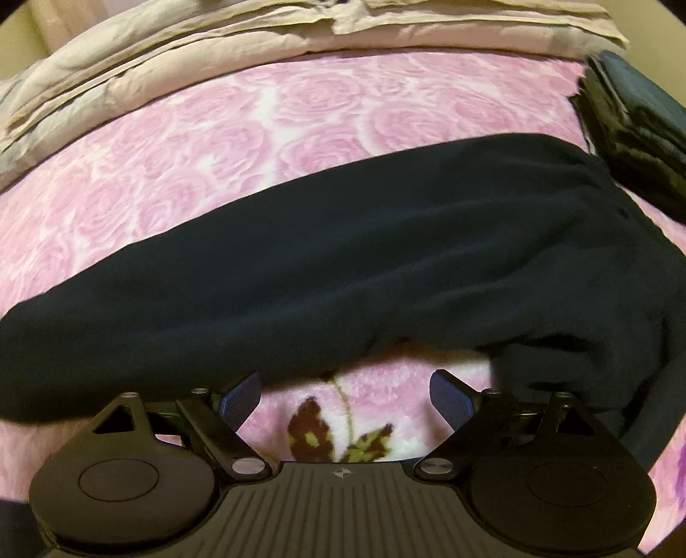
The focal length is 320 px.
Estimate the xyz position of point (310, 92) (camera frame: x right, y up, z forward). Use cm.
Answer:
(-3.3, 25.8, 35.1)

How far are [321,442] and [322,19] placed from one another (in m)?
0.534

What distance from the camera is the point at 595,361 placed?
0.131 metres

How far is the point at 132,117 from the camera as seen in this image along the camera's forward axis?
39.2 centimetres

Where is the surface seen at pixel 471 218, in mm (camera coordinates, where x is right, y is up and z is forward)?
(96, 53, 207)

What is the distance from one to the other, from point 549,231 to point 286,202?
20.2 cm

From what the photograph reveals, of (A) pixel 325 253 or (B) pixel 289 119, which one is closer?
(A) pixel 325 253

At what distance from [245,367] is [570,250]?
9.62 inches

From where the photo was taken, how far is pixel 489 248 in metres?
0.195

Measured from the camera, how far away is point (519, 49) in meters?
0.397

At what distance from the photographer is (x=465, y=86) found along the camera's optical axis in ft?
1.100

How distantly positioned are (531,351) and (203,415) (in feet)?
0.526

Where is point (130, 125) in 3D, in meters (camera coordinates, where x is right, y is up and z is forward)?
(-0.331, 0.270, 0.381)

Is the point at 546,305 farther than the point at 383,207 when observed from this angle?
No

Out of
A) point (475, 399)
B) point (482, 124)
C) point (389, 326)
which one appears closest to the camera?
point (475, 399)

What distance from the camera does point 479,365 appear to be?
193 millimetres

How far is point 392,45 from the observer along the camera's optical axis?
396 millimetres

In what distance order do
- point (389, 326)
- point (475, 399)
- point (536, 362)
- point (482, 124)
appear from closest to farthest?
point (475, 399), point (536, 362), point (389, 326), point (482, 124)

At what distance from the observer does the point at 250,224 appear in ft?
0.744

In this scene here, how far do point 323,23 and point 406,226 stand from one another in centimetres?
39.8

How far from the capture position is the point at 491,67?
0.367 meters

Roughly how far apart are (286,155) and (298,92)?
12.9 centimetres

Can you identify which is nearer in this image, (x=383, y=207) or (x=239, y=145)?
(x=383, y=207)
